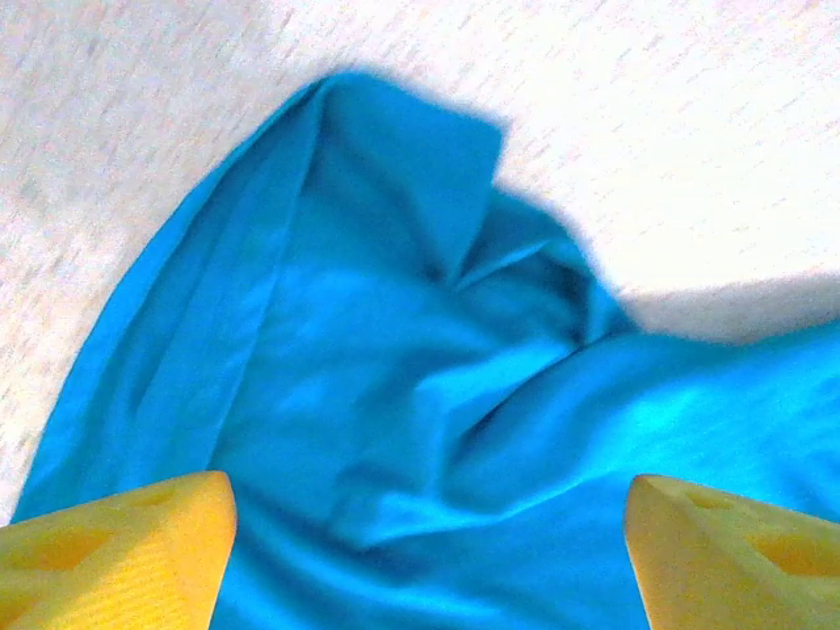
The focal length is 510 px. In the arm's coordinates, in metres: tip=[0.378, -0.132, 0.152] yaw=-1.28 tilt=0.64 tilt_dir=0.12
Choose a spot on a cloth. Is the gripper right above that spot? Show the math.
Cloth: pixel (355, 328)
Where the gripper would land: (392, 440)
Error right in the picture ~ -0.017 m
Error up in the picture ~ 0.050 m
Picture right, in the arm's axes = (cos(yaw), sin(yaw)) = (cos(-1.28), sin(-1.28)) = (0.287, -0.958)
Picture up, in the arm's axes = (-sin(yaw), cos(yaw)) = (0.958, 0.287)
Move = error right * picture right + error up * picture up = -0.017 * (0.287, -0.958) + 0.050 * (0.958, 0.287) = (0.043, 0.031) m
Goal = tip + move = (0.378, -0.132) + (0.043, 0.031) = (0.421, -0.101) m
Length of the move = sqrt(0.043**2 + 0.031**2) = 0.053 m
Lined up (within 0.02 m)? 0.053 >= 0.02, so no
